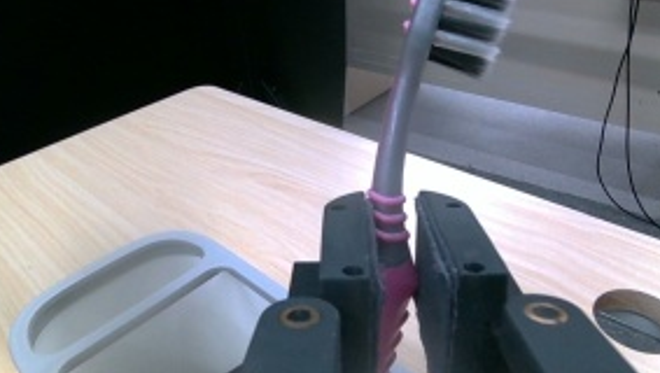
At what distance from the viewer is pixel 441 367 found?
0.265 feet

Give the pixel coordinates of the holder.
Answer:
(73, 313)

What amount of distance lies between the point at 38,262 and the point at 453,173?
1.126 ft

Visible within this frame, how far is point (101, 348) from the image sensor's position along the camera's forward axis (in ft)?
0.568

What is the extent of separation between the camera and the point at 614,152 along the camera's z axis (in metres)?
1.400

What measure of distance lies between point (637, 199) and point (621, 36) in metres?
0.478

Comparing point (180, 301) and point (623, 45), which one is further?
point (623, 45)

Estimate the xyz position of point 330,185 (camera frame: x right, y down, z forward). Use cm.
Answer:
(0.1, -0.1, 44.4)

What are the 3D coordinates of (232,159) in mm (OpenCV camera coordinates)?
(-95, -26, 500)

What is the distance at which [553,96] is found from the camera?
1.403 meters

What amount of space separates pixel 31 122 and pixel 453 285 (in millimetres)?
1188

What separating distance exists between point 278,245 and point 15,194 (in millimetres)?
277

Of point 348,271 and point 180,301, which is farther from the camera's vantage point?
point 180,301

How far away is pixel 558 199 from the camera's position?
60.05 inches

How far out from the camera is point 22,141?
1.065 metres

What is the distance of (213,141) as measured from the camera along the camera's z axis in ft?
1.759

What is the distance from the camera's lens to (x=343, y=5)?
4.372 ft

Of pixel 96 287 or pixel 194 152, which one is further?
pixel 194 152
